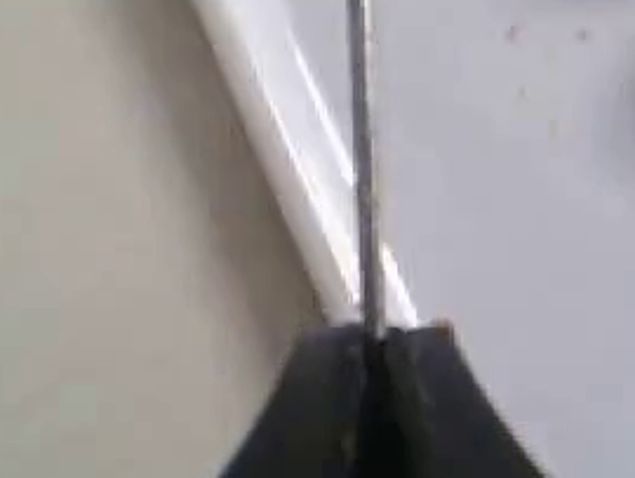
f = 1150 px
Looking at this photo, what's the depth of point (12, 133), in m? About 0.224 m
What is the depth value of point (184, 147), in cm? About 23.0 cm
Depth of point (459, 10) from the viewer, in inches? About 9.6 in
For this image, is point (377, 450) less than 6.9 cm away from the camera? No
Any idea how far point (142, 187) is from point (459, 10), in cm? About 7.7 cm
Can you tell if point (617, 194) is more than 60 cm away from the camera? No
